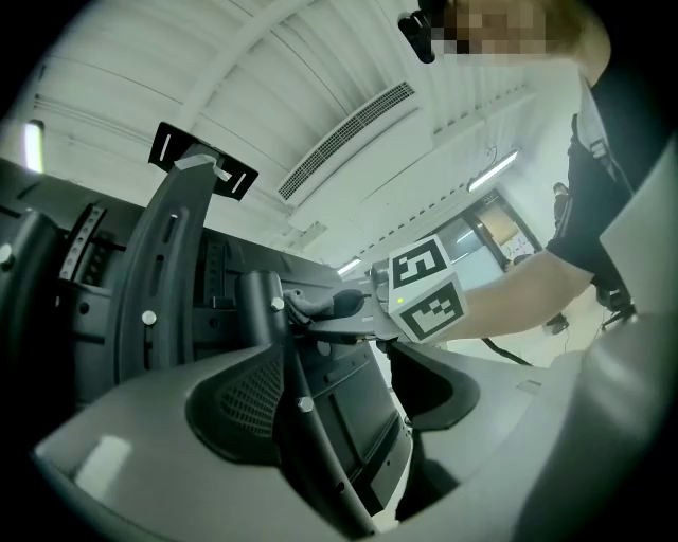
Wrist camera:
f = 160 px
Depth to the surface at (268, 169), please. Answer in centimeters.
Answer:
I'd say 127.7 cm.
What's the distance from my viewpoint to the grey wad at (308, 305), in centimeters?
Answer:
Around 18.6 cm.
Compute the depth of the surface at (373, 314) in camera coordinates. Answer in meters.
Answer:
I'd say 0.168 m.
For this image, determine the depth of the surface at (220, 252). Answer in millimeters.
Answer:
Roughly 236 mm from the viewpoint.
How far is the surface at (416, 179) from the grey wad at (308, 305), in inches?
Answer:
I get 102.1 in.
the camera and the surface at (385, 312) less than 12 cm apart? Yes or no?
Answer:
No
